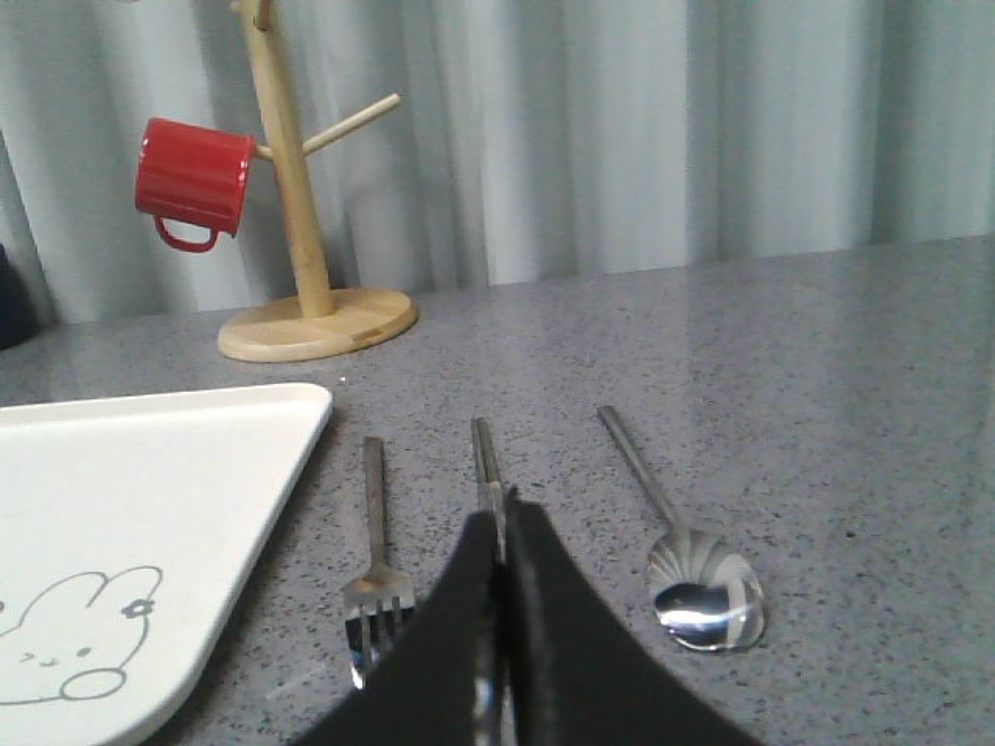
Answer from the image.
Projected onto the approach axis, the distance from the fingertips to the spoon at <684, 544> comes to 148 mm.
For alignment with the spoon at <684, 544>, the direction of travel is right.
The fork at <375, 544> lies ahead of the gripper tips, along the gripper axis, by 165 mm.
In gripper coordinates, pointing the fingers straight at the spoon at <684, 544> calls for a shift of 68 mm to the right and 97 mm down.
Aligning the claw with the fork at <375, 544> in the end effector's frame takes 52 mm to the left and 109 mm down.
